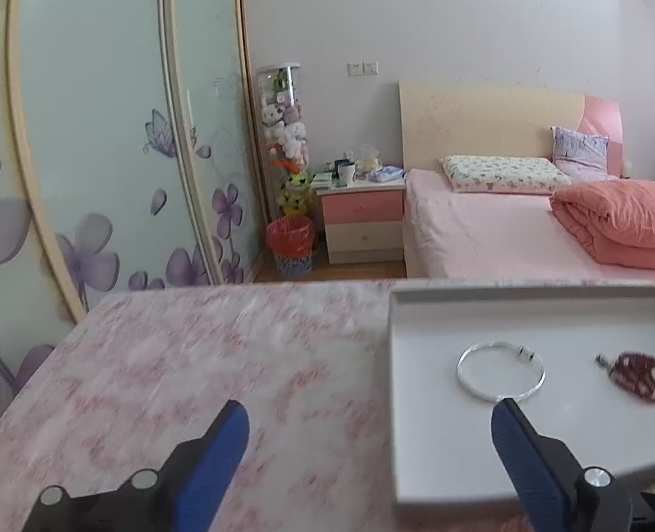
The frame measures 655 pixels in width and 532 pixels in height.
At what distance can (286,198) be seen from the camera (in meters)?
2.075

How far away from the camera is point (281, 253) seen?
76.54 inches

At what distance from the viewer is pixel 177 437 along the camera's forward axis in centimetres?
23.8

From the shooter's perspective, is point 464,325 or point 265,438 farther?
point 464,325

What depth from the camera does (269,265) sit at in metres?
2.167

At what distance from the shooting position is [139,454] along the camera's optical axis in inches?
8.80

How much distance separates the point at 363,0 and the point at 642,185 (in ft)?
5.667

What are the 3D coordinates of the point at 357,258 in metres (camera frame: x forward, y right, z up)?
(2.029, 0.166, 0.045)

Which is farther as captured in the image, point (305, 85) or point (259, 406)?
point (305, 85)

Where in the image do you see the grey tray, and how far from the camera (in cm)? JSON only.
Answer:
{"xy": [561, 304], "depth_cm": 29.9}

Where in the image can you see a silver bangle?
[500,373]

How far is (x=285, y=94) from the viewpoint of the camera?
1826mm

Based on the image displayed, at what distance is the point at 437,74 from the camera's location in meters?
1.831

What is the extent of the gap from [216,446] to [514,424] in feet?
0.268

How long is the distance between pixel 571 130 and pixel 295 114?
1603mm

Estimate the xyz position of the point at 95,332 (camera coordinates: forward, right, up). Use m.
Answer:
(0.391, -0.300, -0.073)

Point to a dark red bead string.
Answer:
[636, 375]

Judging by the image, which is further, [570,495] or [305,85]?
[305,85]

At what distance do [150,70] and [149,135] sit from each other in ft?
0.854

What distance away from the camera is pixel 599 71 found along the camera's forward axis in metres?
1.589
